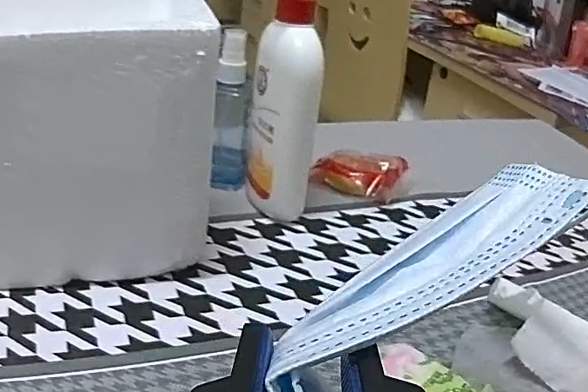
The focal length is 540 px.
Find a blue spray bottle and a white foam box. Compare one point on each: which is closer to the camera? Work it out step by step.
Blue spray bottle: pixel (233, 115), depth ≈ 41.2 cm
White foam box: pixel (56, 134), depth ≈ 25.5 cm
Comparison: 25.5 < 41.2
Closer to the camera: white foam box
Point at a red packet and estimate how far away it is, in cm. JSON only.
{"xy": [358, 176], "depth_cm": 44.9}
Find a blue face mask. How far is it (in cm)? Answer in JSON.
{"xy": [441, 254], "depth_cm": 12.0}
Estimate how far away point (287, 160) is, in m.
0.38
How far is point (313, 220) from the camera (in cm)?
41.5
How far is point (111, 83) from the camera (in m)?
0.25
